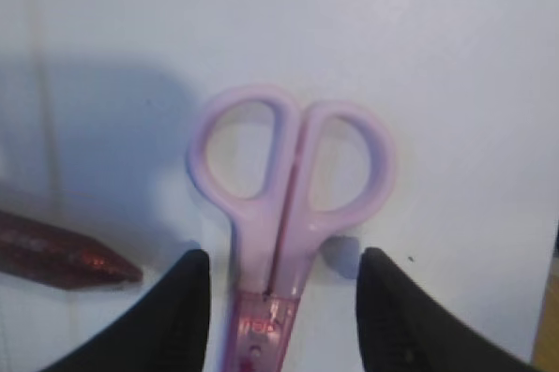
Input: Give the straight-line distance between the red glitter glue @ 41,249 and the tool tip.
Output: I estimate 2.4 inches.
